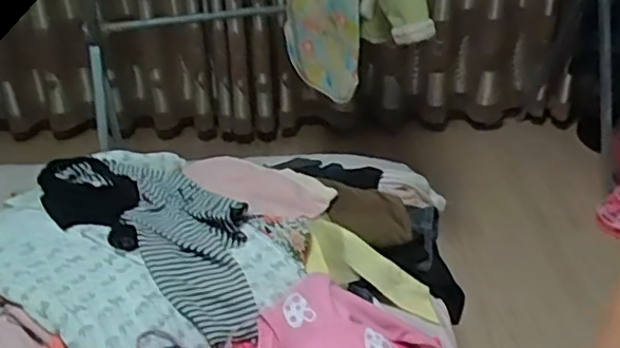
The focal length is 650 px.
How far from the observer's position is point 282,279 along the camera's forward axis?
2.934 ft

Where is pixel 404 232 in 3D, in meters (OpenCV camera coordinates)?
(0.168, 0.104, 1.149)

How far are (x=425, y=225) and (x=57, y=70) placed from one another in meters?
1.44

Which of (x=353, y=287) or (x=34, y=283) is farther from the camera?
(x=353, y=287)

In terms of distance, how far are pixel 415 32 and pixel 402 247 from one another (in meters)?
0.52

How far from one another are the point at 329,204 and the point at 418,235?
195 mm

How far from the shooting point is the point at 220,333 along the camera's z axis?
811 millimetres

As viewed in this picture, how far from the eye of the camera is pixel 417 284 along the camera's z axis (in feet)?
3.64

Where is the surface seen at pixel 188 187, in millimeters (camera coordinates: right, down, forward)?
(-188, 20, 997)

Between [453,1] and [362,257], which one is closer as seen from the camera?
[362,257]

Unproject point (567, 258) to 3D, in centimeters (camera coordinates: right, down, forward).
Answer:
(80.1, 26.4, 200.8)

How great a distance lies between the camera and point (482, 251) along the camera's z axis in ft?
6.76

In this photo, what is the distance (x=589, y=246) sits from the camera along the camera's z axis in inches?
80.75

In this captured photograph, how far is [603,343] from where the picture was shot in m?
0.34

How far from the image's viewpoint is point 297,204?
1.06m

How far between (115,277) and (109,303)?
0.04m

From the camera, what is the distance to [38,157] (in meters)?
2.40

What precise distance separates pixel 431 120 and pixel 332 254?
165.0 cm

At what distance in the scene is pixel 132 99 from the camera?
235.1 cm

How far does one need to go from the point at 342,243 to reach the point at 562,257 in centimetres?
121.6

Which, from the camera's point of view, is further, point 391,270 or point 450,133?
point 450,133

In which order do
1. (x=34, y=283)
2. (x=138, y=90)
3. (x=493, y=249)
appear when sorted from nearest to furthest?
(x=34, y=283) < (x=493, y=249) < (x=138, y=90)

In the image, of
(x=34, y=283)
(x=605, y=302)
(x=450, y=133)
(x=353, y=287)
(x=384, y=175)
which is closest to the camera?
(x=34, y=283)
